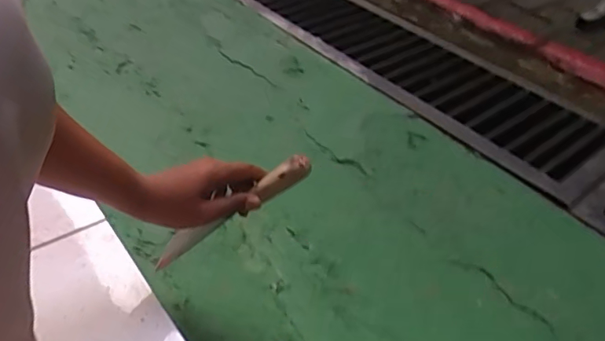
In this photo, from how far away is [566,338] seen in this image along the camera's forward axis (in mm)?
622

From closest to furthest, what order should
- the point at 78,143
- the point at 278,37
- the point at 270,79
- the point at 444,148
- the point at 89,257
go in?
the point at 78,143 < the point at 89,257 < the point at 444,148 < the point at 270,79 < the point at 278,37

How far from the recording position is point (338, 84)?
1.085 metres

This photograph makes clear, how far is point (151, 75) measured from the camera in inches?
39.68

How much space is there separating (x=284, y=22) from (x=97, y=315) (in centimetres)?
98.6

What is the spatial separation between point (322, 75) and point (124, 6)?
0.636 meters

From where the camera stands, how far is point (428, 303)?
65.8 centimetres

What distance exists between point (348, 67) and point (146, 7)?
0.596 m

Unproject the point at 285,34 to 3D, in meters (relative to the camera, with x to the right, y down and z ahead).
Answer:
(-0.044, -0.358, 1.280)

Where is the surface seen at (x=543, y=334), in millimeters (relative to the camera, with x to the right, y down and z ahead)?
(310, 211, 626)

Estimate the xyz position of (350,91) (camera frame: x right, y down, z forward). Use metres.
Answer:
(0.103, -0.171, 1.057)

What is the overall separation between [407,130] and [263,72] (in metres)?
0.373

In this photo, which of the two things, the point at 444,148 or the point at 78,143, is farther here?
the point at 444,148

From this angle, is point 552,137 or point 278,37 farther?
point 278,37

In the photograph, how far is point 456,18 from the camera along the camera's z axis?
1.374 meters

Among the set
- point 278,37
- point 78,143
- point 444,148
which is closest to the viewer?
point 78,143

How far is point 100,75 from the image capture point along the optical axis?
102.1cm

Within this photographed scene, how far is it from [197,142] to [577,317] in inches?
25.52

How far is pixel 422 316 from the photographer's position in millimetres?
643

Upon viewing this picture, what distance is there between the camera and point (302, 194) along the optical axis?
2.602ft

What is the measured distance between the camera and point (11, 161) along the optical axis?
0.568ft

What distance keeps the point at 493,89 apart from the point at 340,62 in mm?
349

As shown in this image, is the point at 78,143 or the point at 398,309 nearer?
the point at 78,143
